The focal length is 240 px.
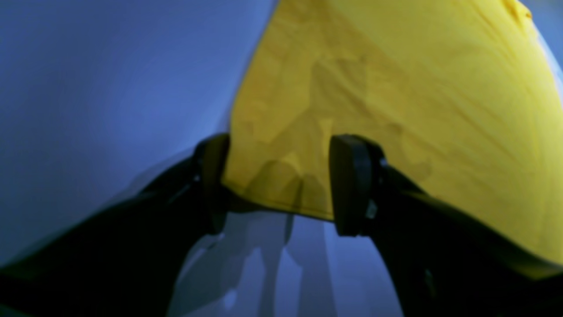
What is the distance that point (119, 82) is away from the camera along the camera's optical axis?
3.92 inches

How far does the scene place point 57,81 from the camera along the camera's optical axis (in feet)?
0.296

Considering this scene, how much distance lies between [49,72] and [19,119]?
0.021 m

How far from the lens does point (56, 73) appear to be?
91 millimetres

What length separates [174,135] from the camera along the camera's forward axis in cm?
10.5

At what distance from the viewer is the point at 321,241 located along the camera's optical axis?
5.06 inches

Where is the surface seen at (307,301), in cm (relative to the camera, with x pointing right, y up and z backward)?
(1.0, -6.9, -11.8)

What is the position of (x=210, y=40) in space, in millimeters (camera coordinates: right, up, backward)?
(-39, 61, -121)

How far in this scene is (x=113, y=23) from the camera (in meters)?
0.103

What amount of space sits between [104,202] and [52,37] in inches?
2.70

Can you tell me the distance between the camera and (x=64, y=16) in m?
0.096

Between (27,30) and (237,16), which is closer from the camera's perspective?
(27,30)

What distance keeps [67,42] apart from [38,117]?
33 mm

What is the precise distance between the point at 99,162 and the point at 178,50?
61mm

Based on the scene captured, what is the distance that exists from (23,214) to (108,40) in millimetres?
74

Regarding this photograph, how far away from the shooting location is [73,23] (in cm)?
9.6

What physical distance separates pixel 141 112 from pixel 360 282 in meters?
0.140

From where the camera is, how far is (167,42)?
111mm

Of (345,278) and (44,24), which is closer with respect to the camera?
(44,24)

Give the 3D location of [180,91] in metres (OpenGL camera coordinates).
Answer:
(-0.049, 0.032, -0.110)
